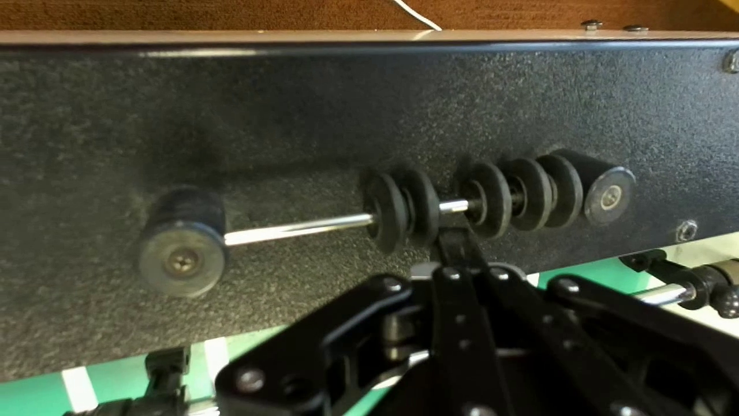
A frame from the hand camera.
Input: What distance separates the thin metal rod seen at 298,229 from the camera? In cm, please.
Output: Around 14.9 cm.
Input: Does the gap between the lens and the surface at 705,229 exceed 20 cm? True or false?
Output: True.
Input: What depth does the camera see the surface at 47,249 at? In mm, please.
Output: Around 137 mm.
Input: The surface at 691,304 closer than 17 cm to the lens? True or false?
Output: False.
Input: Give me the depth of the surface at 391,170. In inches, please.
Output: Around 6.8 in.
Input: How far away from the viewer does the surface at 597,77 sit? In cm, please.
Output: Around 19.3 cm.
